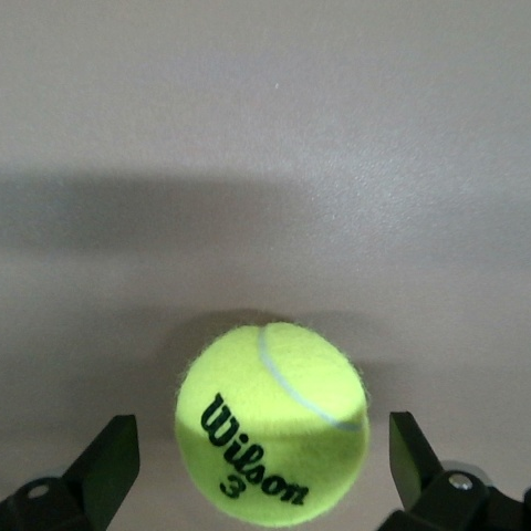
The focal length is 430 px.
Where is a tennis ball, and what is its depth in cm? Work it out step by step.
Pixel: (271, 420)
Opposite edges: (176, 434), (366, 416)
Size in the image = √((366 − 176)² + (434 − 416)²) = 191 px
Actual size ≈ 6.2 cm
Depth = focal length × actual size ÷ size in the image = 430 × 6.2 ÷ 191 = 14.0 cm
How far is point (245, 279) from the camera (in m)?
0.178
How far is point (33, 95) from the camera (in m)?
0.160
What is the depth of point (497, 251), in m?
0.186
